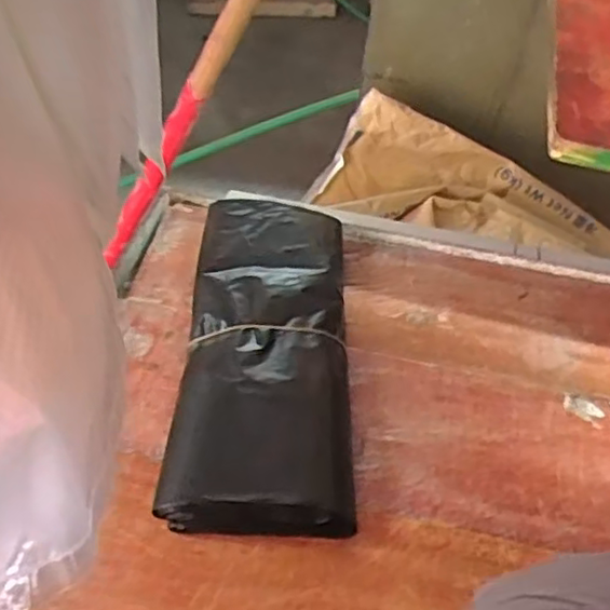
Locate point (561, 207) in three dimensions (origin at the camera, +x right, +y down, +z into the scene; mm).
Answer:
(363, -137, 995)

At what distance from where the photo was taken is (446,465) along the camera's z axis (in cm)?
50.7

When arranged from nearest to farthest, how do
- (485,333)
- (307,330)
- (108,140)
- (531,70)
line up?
(108,140)
(307,330)
(485,333)
(531,70)

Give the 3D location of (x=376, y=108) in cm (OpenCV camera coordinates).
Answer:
(9.5, -26.3, 94.1)

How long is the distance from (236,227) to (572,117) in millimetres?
292

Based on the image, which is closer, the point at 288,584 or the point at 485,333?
the point at 288,584

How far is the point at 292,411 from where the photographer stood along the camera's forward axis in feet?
1.569

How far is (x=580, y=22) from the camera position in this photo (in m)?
0.541

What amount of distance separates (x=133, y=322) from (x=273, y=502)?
0.216 m

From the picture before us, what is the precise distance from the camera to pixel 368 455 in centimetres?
50.9

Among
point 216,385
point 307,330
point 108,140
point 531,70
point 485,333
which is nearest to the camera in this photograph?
point 108,140

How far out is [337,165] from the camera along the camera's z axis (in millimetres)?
1051

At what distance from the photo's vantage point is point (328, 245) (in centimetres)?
61.7

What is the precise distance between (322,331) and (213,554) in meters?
0.179

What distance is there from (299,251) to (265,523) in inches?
9.51

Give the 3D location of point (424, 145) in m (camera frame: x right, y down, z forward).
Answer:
(0.165, -0.221, 0.973)

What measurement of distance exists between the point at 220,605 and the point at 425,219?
66.4 cm

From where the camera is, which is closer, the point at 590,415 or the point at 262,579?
the point at 262,579

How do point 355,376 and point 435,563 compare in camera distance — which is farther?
point 355,376

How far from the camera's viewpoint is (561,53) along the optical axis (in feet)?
1.636

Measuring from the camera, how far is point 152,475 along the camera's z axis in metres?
0.480

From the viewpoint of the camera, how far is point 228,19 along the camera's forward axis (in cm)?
53.5

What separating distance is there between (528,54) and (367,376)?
0.659m
